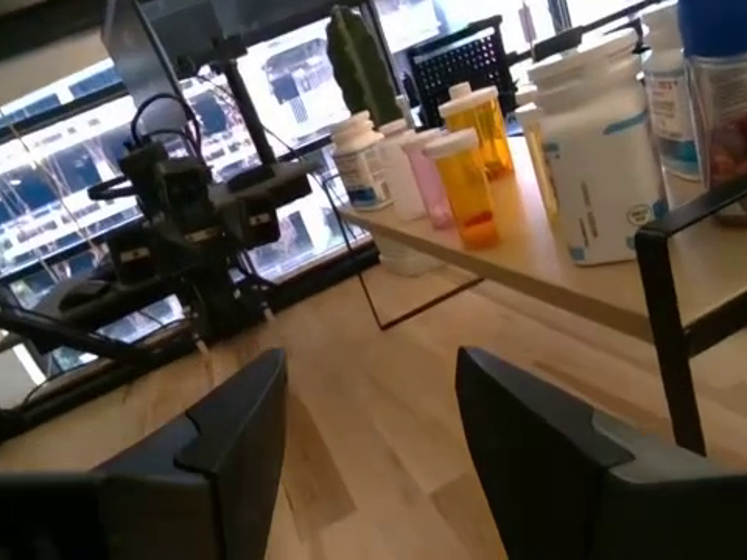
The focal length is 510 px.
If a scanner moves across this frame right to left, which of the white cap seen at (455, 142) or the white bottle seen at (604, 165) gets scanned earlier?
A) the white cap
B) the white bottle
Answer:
B
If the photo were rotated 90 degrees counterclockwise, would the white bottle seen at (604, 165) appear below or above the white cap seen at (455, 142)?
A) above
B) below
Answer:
A
